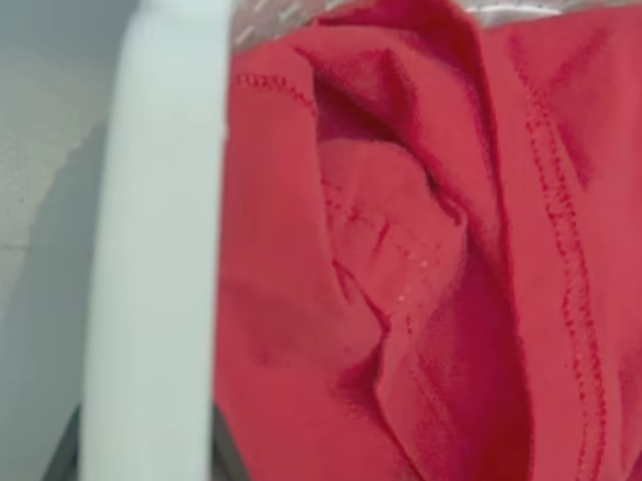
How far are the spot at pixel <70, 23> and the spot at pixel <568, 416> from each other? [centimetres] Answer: 15.1 centimetres.
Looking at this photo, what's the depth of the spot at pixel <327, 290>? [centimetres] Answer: 16.1 centimetres.
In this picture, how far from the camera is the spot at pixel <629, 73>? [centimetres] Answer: 20.0 centimetres.
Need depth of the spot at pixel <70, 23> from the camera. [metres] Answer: 0.209 metres.
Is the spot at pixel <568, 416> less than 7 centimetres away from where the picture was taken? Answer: No.
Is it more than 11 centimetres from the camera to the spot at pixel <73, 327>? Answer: Yes.
